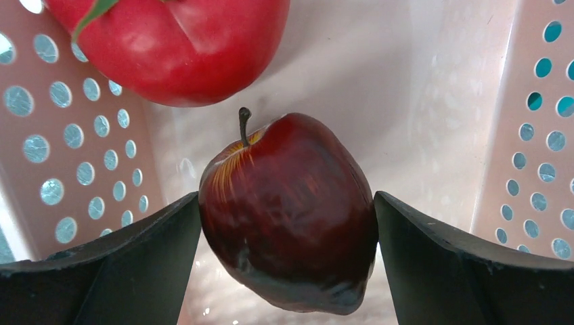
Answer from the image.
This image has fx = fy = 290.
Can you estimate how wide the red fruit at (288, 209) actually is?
About 7.3 cm.
